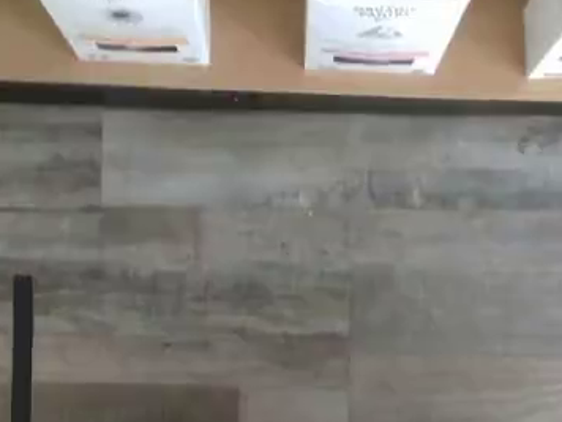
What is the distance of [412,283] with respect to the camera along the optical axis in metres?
0.918

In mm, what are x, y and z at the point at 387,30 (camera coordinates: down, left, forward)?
(-142, -84, 767)

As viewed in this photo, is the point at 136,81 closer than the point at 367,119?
Yes

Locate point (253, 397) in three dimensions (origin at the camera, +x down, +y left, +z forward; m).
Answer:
(0.178, 0.027, 0.900)

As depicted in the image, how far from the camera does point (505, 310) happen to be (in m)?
0.913

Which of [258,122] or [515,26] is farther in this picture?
[258,122]

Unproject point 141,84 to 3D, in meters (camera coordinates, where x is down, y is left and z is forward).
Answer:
(-0.114, 0.127, 0.884)

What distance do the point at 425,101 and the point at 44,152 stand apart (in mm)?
372

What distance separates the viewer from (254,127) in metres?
0.950

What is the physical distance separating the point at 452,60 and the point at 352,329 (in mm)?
267

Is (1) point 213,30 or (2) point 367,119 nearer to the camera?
(1) point 213,30

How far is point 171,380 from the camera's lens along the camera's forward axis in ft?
2.968

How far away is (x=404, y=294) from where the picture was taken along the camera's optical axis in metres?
0.916

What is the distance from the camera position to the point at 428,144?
94.4cm

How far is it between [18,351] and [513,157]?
1.697 feet

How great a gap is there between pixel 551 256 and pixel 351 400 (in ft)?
0.789

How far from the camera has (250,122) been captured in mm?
951

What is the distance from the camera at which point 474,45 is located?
88.8cm

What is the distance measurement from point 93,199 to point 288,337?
232 mm

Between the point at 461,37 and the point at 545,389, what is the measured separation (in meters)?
0.341

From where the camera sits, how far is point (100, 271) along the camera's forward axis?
3.032 feet
